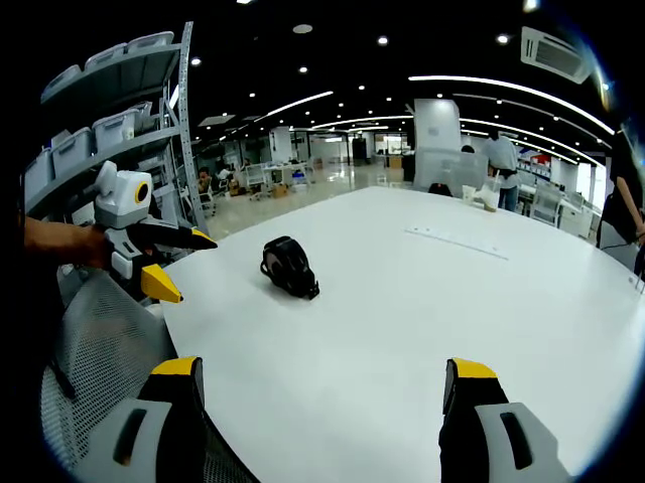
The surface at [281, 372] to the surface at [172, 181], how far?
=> 147.0 centimeters
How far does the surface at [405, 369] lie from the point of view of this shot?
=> 20.4 centimeters
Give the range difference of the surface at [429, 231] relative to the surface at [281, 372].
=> 32.6 centimeters
